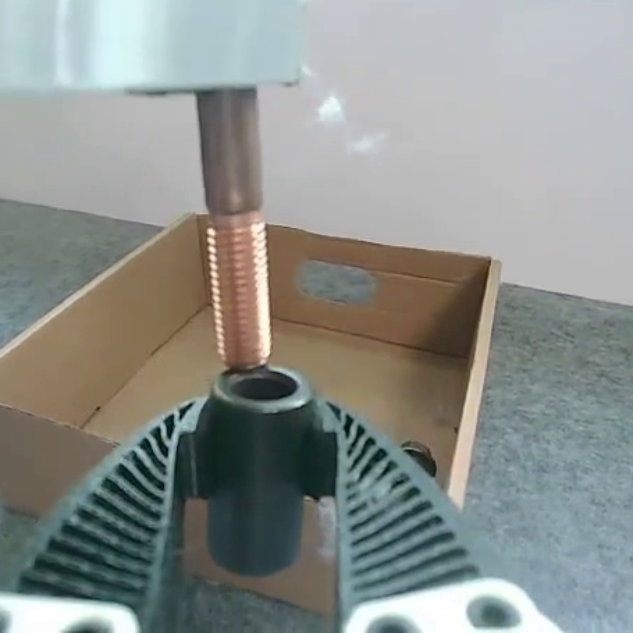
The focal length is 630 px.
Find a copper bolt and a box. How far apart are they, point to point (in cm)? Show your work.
Copper bolt: pixel (235, 237), depth ≈ 10.9 cm
Box: pixel (124, 351), depth ≈ 31.6 cm
Gap in the image plane ≈ 9.7 cm
Depth gap = 31.6 - 10.9 = 20.7 cm
Total distance = sqrt(gap in the image plane^2 + depth gap^2) = sqrt(9.7^2 + 20.7^2) = 22.9 cm
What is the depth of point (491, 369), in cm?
37.6
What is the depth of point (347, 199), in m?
0.474
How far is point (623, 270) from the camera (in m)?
0.432
